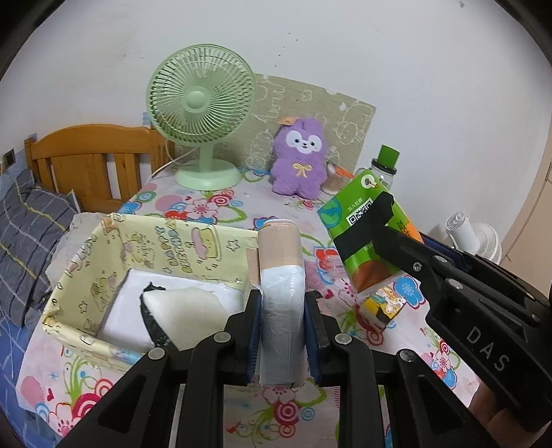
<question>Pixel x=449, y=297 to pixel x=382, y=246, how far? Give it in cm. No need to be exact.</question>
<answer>6</answer>
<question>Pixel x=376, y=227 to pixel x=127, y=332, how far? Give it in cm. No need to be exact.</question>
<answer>27</answer>
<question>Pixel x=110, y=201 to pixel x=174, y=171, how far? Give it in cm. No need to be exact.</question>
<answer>39</answer>
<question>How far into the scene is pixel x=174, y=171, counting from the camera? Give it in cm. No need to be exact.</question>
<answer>54</answer>
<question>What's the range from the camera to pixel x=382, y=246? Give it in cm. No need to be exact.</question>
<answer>12</answer>
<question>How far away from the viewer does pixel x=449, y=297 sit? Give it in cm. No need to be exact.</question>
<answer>6</answer>
